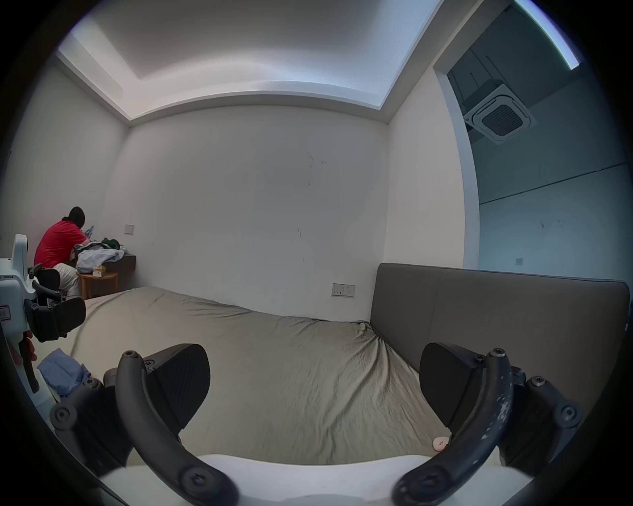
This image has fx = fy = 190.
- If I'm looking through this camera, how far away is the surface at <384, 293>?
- 1.18 meters
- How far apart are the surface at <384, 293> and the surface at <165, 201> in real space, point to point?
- 2.00 meters
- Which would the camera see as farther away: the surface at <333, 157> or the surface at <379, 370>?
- The surface at <333, 157>
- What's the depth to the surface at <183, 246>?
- 1.33 meters
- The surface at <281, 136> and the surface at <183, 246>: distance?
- 1.25 meters
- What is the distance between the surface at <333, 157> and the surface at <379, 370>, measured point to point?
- 1.53 meters
